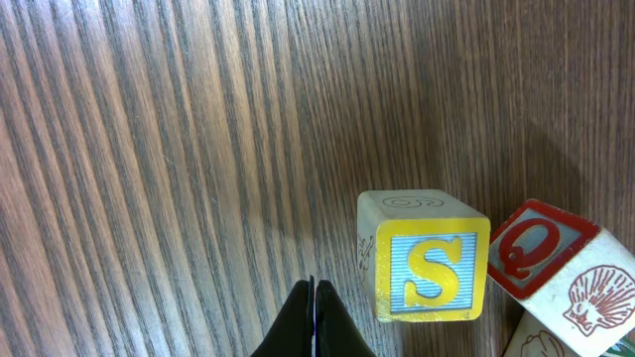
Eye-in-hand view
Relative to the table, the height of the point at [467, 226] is 0.030 m.
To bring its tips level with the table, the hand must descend 0.020 m.
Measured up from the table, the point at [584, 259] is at 0.030 m.
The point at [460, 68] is 0.000 m above the table.
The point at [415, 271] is 0.030 m above the table.
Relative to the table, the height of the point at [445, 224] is 0.030 m.
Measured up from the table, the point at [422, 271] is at 0.030 m.
